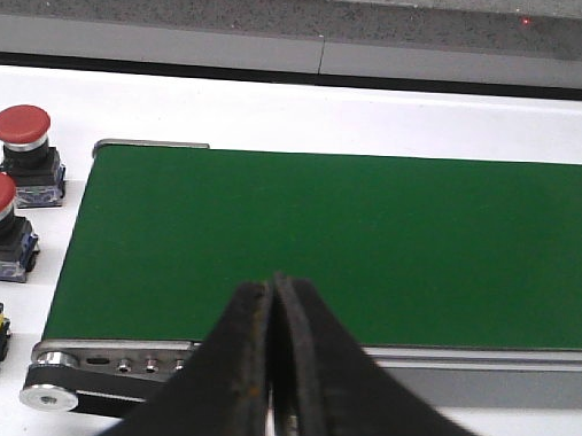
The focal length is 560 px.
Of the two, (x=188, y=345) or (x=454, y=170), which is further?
(x=454, y=170)

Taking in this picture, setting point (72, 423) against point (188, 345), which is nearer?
point (188, 345)

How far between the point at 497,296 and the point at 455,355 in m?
0.05

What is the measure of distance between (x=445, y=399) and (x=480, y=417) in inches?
0.85

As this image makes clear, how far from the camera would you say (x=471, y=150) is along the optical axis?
524 millimetres

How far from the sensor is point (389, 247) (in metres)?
0.35

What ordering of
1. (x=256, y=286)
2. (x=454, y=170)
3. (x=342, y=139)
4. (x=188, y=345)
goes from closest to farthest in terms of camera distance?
(x=256, y=286) → (x=188, y=345) → (x=454, y=170) → (x=342, y=139)

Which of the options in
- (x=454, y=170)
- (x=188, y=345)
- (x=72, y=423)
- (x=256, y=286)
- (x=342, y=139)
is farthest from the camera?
(x=342, y=139)

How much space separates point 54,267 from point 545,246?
0.33m

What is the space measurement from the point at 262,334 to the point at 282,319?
0.01 metres

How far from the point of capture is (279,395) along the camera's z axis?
0.11m

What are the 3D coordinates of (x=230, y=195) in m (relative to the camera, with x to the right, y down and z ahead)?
(-0.040, -0.015, 0.364)

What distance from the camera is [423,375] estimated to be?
1.209ft

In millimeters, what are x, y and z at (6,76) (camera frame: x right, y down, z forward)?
(-273, -136, 527)

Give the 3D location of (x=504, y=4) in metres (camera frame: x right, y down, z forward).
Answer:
(0.196, -0.197, 0.519)

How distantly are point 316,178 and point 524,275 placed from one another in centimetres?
14.1

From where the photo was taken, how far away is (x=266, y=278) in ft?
1.06

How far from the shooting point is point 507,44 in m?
0.54

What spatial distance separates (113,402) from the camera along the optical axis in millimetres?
286

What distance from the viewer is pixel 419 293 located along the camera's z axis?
12.95 inches

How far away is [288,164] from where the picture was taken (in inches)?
15.25

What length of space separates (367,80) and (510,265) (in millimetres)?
288

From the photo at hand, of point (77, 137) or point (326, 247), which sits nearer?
point (326, 247)
